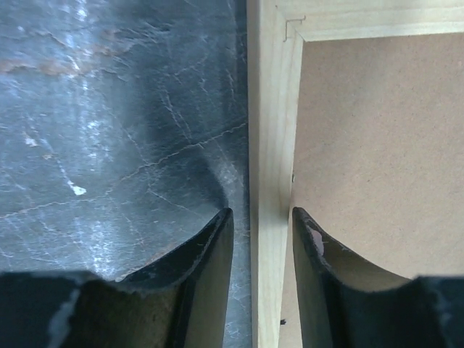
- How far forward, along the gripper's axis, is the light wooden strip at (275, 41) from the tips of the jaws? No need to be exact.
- approx. 2 cm
